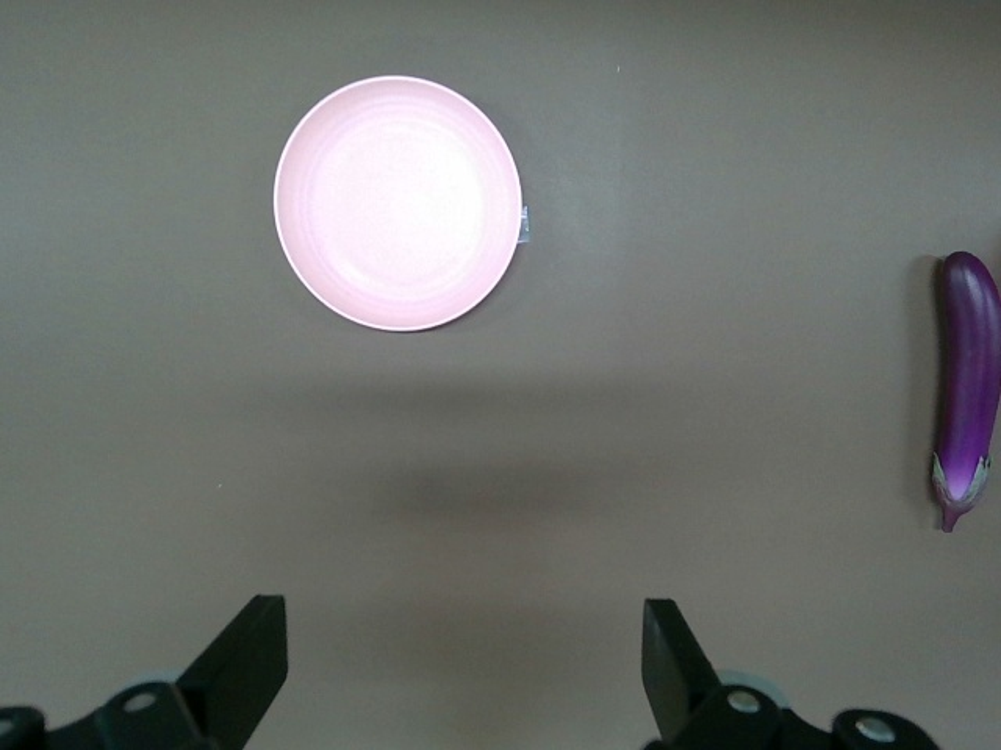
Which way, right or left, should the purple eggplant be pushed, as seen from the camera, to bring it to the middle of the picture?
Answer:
Left.
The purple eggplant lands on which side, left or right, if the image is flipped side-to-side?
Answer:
Left.
